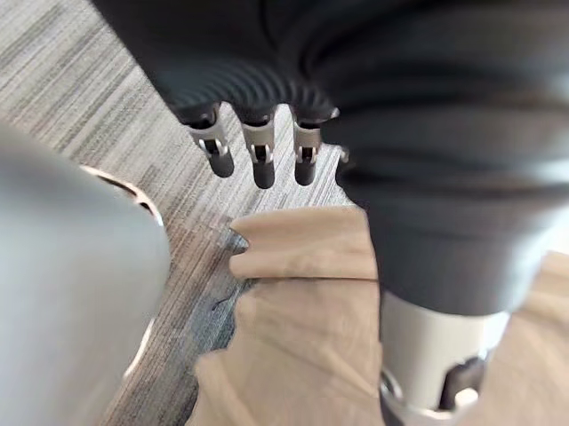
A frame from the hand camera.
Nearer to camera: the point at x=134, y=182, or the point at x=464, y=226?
the point at x=464, y=226

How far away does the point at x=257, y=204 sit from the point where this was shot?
about 62.2 centimeters

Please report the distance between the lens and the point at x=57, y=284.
about 13.0 centimeters

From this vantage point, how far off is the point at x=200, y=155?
about 57.8 centimeters

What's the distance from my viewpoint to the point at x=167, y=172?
about 54.6 centimeters

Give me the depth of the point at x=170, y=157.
about 55.1 centimeters

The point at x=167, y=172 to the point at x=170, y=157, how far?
about 3.2 centimeters

